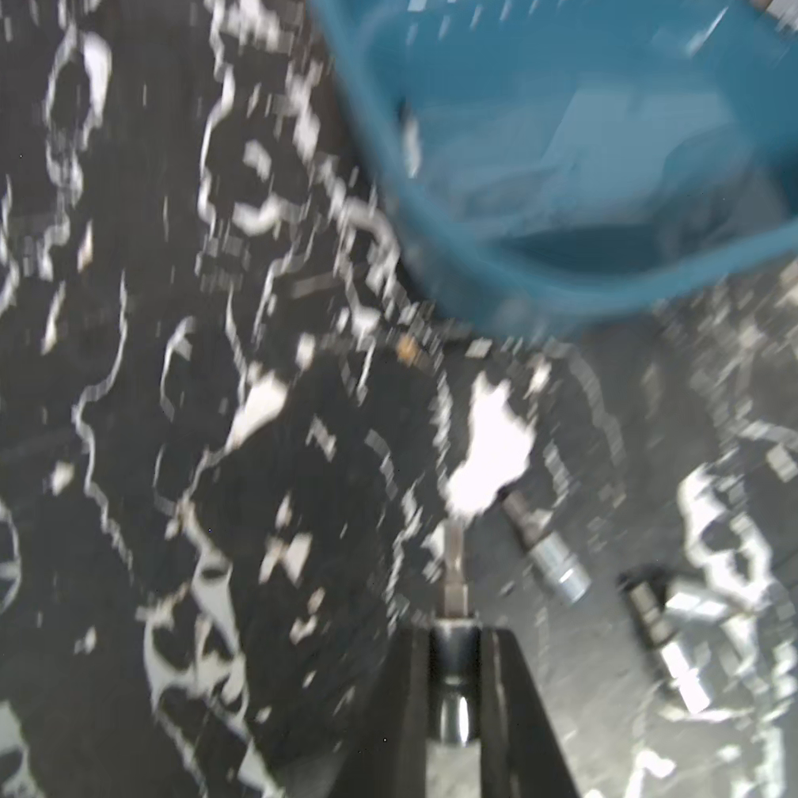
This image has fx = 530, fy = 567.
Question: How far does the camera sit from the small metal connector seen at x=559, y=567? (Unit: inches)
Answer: 6.5

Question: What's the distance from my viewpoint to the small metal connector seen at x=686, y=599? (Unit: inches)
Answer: 6.4

